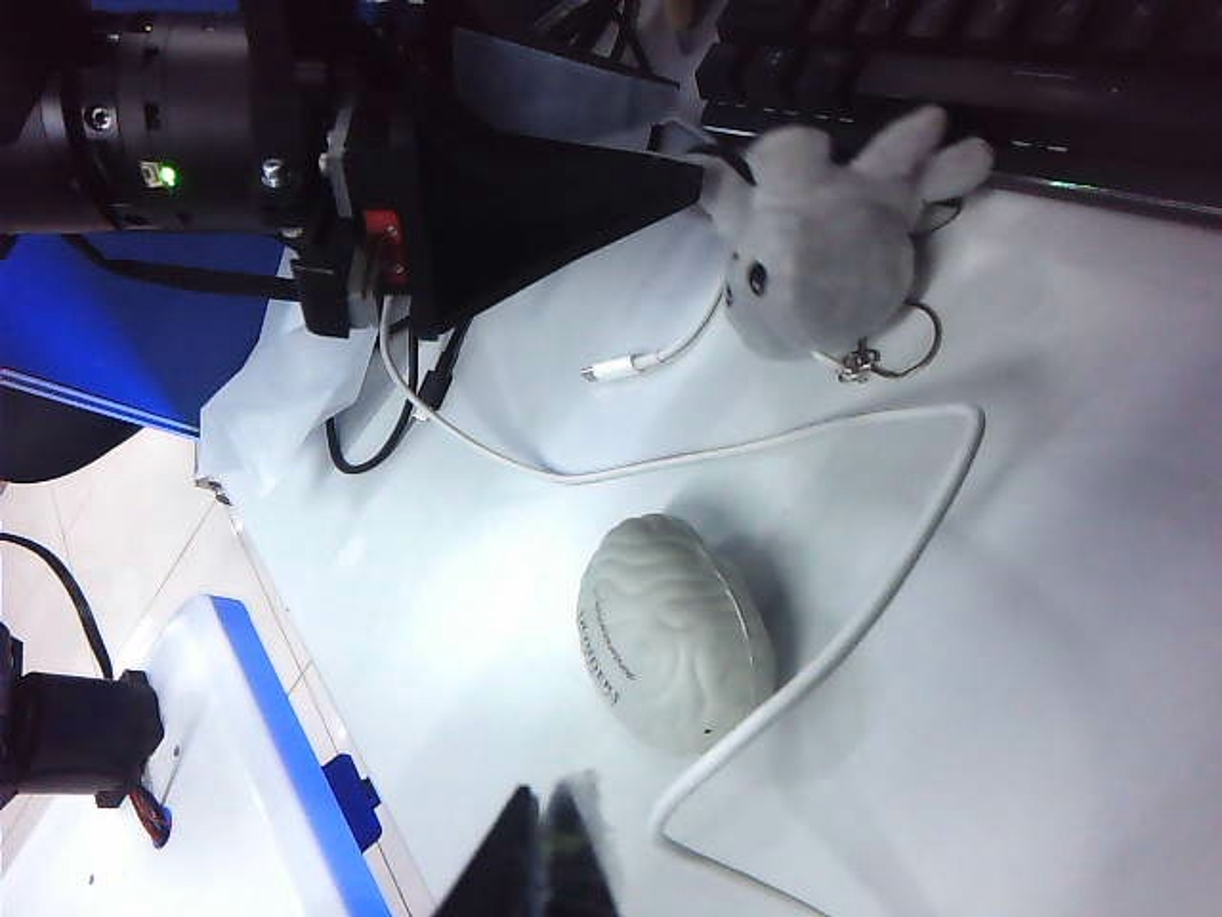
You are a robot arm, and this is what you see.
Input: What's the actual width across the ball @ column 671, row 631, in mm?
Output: Probably around 66mm.
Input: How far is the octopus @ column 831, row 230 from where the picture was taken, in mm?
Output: Around 243mm.
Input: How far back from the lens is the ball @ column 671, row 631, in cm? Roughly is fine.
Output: About 24cm from the camera.
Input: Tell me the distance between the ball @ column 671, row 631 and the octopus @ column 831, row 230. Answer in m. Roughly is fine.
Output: Just about 0.12m.
